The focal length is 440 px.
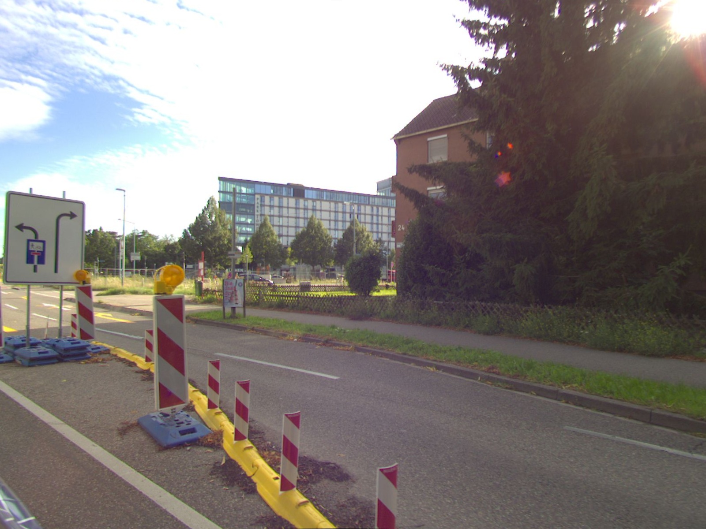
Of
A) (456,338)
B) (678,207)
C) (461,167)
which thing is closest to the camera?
(456,338)

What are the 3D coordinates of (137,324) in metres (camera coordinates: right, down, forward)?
(-6.55, 1.77, 13.16)

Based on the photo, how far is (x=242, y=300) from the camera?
1334 centimetres

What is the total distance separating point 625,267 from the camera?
34.3 feet

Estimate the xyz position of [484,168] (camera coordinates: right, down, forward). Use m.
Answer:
(3.96, -2.82, 13.40)

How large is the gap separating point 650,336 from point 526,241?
4258 millimetres

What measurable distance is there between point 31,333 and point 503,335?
38.1 ft

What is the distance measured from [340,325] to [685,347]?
763 cm

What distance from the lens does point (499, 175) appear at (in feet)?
43.8

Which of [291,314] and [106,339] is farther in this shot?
[291,314]

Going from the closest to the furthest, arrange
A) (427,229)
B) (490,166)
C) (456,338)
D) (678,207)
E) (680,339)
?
(680,339), (456,338), (678,207), (490,166), (427,229)

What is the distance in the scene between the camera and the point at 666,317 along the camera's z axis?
817 centimetres

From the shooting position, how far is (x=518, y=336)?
384 inches

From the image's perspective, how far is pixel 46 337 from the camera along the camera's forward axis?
1028cm

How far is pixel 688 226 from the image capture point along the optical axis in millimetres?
11476

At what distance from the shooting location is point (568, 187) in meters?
12.7

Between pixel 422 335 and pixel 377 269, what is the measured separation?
13.1m

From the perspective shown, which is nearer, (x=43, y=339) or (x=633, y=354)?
(x=633, y=354)

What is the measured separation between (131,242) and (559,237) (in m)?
10.3

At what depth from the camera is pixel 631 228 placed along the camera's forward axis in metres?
10.6

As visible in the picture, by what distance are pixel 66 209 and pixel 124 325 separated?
5515 millimetres

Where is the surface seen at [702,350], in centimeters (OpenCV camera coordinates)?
(587, 141, 759)

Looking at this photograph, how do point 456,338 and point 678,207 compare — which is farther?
point 678,207
